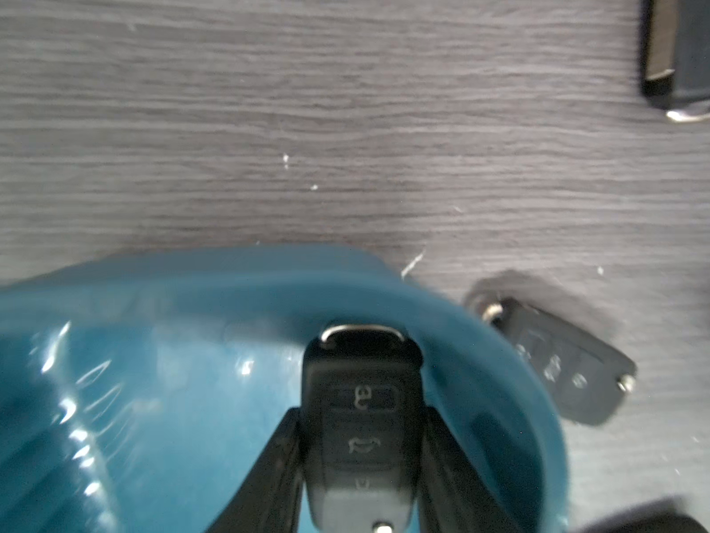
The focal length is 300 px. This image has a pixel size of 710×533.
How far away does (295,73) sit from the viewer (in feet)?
0.295

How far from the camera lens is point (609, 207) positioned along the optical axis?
111 millimetres

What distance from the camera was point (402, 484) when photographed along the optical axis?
0.263 feet

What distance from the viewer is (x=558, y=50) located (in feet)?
0.308

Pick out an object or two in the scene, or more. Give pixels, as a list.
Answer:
- car key (363,370)
- storage box (152,296)

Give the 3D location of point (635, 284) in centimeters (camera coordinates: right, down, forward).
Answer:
(11.5, 0.7, 12.2)

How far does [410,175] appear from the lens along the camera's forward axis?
4.00 inches

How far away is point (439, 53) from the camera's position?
92 mm

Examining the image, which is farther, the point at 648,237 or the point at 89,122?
the point at 648,237

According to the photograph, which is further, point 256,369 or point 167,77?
point 256,369

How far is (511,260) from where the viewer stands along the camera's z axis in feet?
0.374

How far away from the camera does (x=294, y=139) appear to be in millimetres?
95

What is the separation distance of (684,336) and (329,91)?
0.177 metres

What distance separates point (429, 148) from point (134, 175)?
0.315 ft

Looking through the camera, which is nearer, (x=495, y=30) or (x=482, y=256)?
(x=495, y=30)

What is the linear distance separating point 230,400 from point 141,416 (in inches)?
1.40

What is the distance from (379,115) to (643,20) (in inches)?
3.51

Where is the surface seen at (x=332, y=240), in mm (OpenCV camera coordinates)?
(-8, -9, 106)
